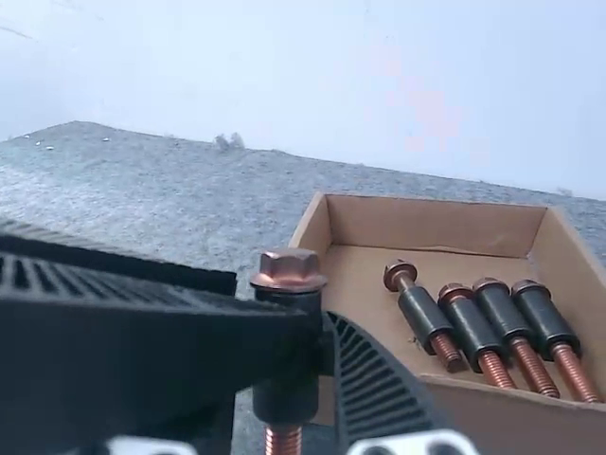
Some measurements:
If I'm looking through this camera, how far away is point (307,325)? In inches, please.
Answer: I'd estimate 4.4 in.
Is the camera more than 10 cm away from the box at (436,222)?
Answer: yes
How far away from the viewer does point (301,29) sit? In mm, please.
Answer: Close to 421 mm.
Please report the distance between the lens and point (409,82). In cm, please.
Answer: 39.9 cm from the camera.
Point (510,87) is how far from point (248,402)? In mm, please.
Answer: Straight line: 327 mm.
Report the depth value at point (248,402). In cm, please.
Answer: I'd say 19.3 cm.
